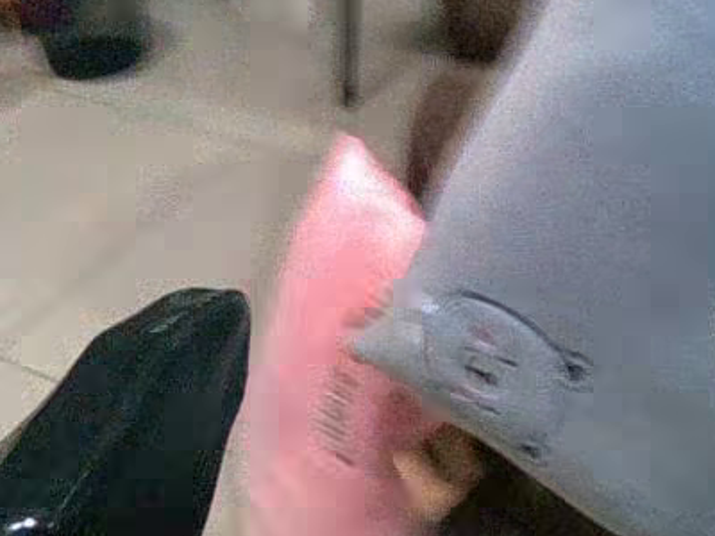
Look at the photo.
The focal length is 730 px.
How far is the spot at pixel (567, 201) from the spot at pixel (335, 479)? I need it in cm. 33.5
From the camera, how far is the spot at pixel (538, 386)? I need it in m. 0.292
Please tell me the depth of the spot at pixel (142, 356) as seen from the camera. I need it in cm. 7.8
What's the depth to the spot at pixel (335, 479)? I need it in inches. 20.9
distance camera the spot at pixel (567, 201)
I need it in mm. 263
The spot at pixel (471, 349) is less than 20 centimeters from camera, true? Nope
